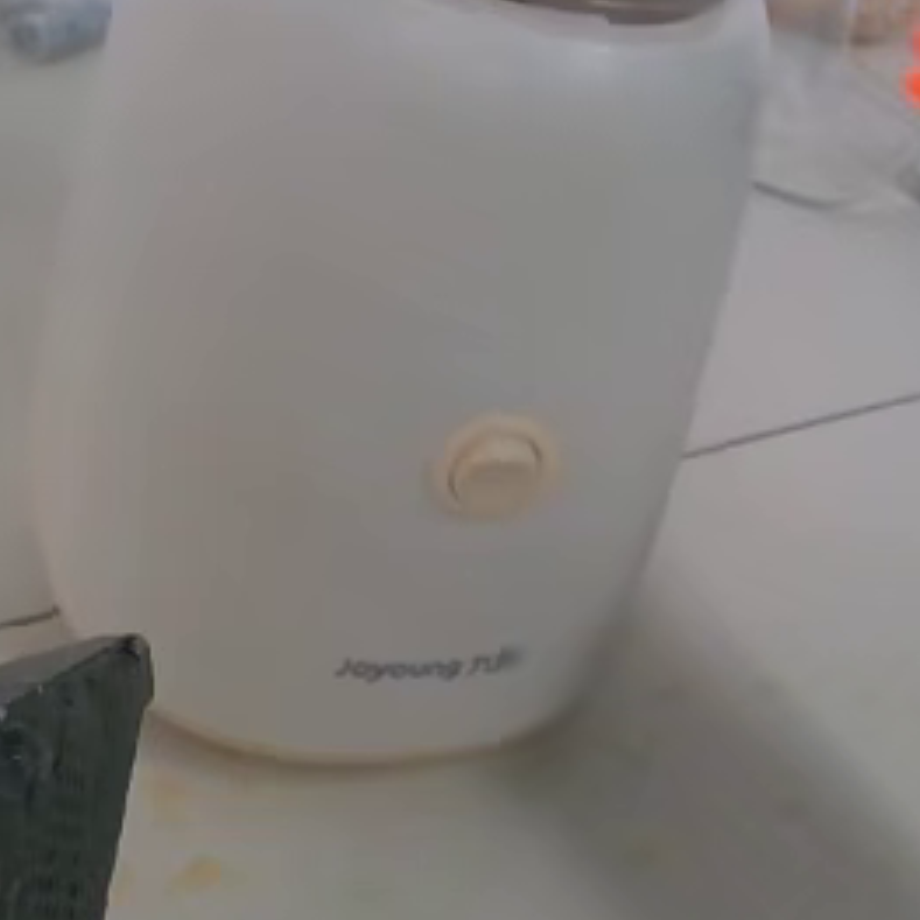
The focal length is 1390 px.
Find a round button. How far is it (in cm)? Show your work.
Location: (494, 466)
Edges: (474, 515), (521, 421)
Span in the image = √((521 − 474)² + (515 − 421)²) = 105 px
Actual span ≈ 1.9 cm
Depth = focal length × actual span ÷ span in the image = 1390 × 1.9 ÷ 105 = 25.2 cm
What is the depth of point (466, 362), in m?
0.223
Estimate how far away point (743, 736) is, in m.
0.308
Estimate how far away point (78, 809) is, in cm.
8.5
